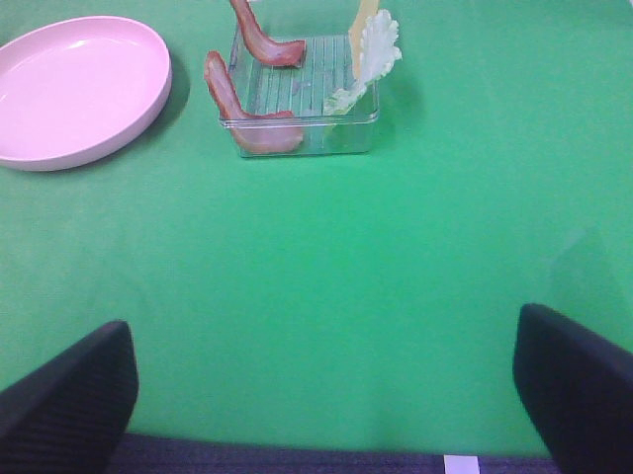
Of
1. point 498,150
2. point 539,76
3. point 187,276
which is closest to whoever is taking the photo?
point 187,276

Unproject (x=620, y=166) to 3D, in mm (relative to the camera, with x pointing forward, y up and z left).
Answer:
(403, 42, -245)

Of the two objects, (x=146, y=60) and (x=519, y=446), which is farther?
(x=146, y=60)

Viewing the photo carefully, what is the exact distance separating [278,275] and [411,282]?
0.10m

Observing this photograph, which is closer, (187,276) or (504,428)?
(504,428)

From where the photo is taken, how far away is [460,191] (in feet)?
1.32

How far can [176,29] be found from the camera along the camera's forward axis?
1.843ft

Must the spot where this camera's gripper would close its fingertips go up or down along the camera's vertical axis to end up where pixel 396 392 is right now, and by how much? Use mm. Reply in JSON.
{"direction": "down", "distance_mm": 80}

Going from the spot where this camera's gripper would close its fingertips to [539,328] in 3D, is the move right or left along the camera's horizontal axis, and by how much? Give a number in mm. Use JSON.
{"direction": "right", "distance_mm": 48}

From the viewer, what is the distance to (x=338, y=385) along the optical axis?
0.32 metres

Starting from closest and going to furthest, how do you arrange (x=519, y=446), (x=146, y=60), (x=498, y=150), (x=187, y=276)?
1. (x=519, y=446)
2. (x=187, y=276)
3. (x=498, y=150)
4. (x=146, y=60)

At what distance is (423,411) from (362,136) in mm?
217

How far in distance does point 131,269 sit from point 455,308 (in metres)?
0.25

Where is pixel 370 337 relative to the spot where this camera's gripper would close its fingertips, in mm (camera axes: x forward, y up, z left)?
(219, -50, -37)

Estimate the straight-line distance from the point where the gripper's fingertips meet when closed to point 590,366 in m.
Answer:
0.06

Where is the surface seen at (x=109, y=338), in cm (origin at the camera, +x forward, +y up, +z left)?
(10.6, -2.6, 4.4)

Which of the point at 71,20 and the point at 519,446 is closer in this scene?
the point at 519,446

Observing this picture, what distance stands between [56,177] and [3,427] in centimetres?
42.2

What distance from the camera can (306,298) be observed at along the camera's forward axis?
360 mm

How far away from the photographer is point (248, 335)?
348 millimetres

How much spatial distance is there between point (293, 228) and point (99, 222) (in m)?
0.16

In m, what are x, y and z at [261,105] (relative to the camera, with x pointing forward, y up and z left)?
(0.479, 0.110, 0.053)

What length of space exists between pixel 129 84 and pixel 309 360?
1.110ft

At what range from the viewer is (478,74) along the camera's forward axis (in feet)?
1.57

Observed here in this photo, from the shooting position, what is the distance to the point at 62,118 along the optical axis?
0.48 m

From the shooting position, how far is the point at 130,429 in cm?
32.0

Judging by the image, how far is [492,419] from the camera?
304 mm
